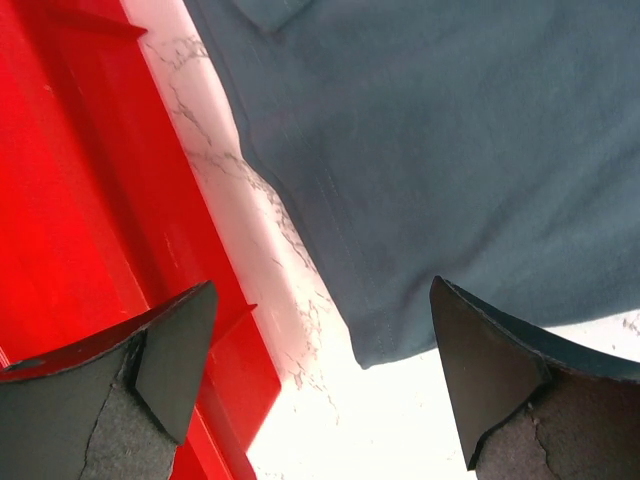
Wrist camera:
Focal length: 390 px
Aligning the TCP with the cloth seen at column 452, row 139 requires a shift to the right.
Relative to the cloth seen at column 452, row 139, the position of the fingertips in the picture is lower.
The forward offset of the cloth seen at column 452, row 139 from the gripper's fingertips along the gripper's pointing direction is 6 cm.
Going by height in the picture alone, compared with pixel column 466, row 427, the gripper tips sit higher.
